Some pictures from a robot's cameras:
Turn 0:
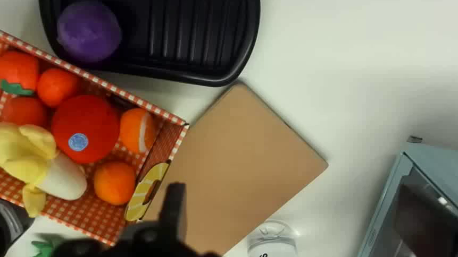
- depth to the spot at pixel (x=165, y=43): 48.8 centimetres
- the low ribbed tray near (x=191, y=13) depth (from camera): 47.6 centimetres
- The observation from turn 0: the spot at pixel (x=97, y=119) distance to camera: 45.5 centimetres
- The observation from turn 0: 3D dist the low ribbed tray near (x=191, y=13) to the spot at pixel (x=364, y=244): 39.4 centimetres
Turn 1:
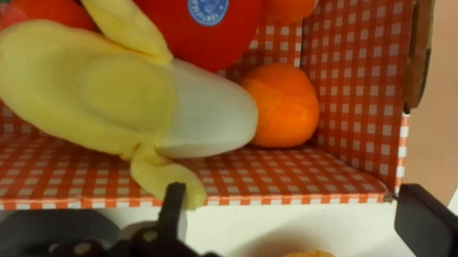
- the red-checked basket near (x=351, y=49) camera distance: 23.5 centimetres
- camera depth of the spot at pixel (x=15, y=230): 23.1 centimetres
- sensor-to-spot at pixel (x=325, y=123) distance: 25.5 centimetres
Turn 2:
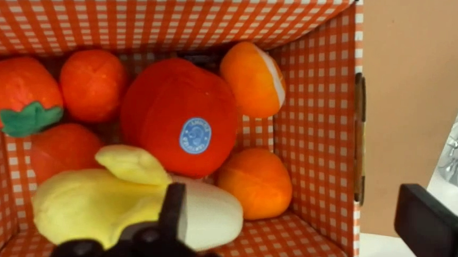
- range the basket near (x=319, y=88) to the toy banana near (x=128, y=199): 15.0 centimetres
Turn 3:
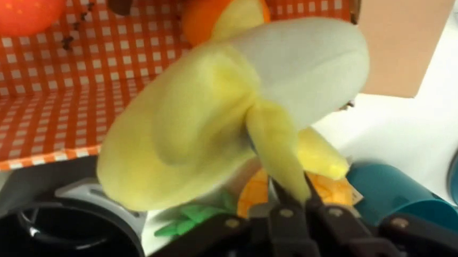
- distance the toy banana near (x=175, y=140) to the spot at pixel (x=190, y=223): 21.7 centimetres
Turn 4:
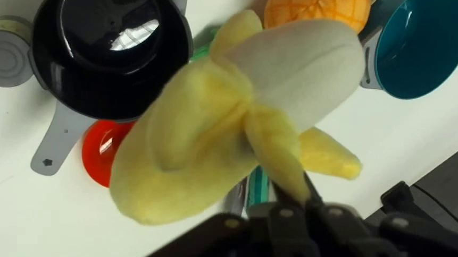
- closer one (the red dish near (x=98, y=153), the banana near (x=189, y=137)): the banana
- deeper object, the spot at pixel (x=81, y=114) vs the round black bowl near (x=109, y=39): the round black bowl near (x=109, y=39)
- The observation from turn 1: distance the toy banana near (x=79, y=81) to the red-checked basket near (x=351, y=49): 15.9 centimetres
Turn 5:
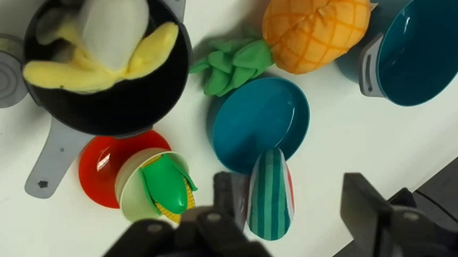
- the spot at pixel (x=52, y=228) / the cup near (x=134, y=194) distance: 11.3 centimetres
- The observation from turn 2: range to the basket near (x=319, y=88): 27.6 centimetres
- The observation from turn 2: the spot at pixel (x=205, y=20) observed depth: 24.2 centimetres
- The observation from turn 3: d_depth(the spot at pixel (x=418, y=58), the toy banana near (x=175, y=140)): 21.0 centimetres
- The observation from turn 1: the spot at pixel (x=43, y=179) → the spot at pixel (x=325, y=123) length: 17.0 centimetres
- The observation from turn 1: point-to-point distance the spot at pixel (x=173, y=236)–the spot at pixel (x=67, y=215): 16.8 centimetres
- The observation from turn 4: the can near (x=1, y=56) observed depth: 28.2 centimetres
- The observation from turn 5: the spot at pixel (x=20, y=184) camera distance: 37.0 centimetres
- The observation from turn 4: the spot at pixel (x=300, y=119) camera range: 16.5 centimetres
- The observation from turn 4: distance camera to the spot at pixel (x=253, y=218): 13.4 centimetres
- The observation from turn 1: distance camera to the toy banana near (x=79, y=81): 14.6 centimetres
